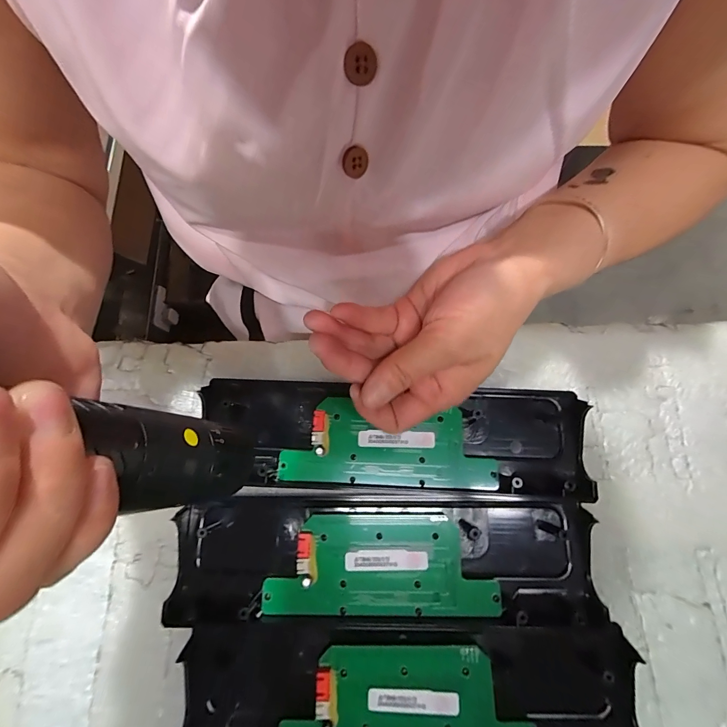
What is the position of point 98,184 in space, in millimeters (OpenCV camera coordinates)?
(-183, -124, 248)

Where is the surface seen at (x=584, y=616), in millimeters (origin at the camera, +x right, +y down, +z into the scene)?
(127, 145, 205)

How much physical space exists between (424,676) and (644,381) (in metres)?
0.231

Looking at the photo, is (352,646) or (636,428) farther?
(636,428)

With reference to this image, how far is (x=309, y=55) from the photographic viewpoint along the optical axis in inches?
4.81

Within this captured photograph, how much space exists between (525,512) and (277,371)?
188 mm

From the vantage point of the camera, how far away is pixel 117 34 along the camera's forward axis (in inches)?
4.63

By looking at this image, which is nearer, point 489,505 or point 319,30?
point 319,30

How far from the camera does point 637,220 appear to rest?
216 millimetres

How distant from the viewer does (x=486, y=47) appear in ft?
0.406

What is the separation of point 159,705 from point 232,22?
1.084 feet

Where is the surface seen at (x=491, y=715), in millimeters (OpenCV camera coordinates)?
(70, 191, 195)

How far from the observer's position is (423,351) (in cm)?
17.7

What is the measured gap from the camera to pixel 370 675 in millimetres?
201

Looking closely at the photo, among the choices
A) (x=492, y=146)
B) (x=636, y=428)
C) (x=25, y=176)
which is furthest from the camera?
(x=636, y=428)

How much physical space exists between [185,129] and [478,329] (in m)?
0.148

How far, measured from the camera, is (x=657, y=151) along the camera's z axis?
22.6cm

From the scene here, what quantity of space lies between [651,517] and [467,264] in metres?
0.197

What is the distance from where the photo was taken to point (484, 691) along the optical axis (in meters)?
0.197

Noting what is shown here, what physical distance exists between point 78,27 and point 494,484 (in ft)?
0.903

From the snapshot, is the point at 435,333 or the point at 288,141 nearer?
the point at 288,141

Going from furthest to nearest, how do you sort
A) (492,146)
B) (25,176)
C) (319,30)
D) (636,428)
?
(636,428) > (25,176) > (492,146) > (319,30)

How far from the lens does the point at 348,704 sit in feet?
0.649
